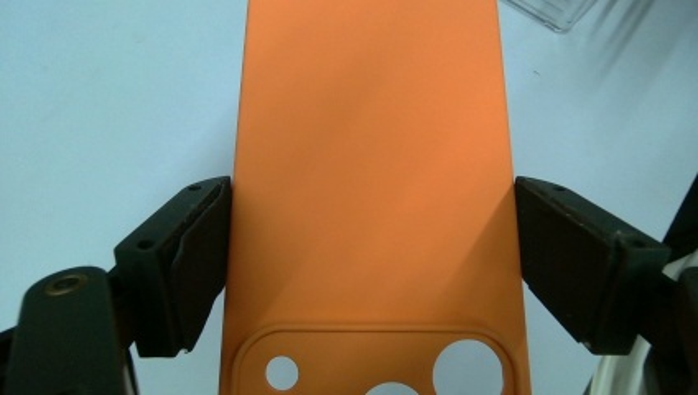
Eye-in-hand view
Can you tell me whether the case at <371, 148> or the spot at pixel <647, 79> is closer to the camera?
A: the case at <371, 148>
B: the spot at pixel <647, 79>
A
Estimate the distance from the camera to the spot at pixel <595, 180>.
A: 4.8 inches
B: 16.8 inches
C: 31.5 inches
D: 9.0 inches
D
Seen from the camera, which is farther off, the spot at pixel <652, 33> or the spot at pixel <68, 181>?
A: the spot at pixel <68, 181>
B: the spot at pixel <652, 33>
B
